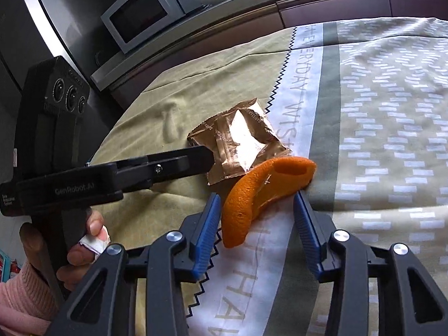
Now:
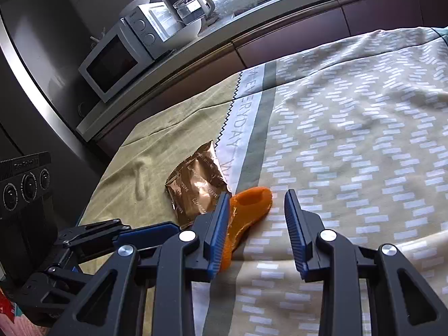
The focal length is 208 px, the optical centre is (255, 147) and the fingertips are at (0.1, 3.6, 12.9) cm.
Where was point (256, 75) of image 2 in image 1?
[314, 32]
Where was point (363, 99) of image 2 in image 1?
[430, 70]
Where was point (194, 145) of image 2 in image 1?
[245, 88]
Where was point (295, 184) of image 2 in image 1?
[383, 130]
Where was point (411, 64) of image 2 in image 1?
out of view
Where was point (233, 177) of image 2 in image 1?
[306, 118]
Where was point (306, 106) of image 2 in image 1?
[377, 64]
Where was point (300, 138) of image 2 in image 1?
[378, 90]
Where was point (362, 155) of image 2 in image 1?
[440, 115]
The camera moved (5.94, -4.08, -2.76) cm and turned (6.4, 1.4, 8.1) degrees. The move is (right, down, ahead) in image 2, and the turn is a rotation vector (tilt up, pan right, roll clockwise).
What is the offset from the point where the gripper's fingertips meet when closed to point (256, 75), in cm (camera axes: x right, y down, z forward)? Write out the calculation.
In image 1: (314, 32)
Lens distortion: too large to triangulate
Depth by eye ≈ 32.9 cm
Right of the camera ≈ 0.3 cm
Down from the camera ≈ -11.8 cm
From the fingertips = (right, down, depth) - fingertips = (0.3, -11.8, 32.9) - (0.1, 3.6, 12.9) = (0.2, -15.4, 20.0) cm
Between the fingers? no
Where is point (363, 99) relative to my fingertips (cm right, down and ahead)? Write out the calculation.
In image 1: (430, 70)
Lens distortion: too large to triangulate
Depth by eye ≈ 19.3 cm
Right of the camera ≈ 11.3 cm
Down from the camera ≈ -5.0 cm
From the fingertips = (right, down, depth) - fingertips = (11.3, -5.0, 19.3) - (0.1, 3.6, 12.9) = (11.2, -8.6, 6.4) cm
Between the fingers? no
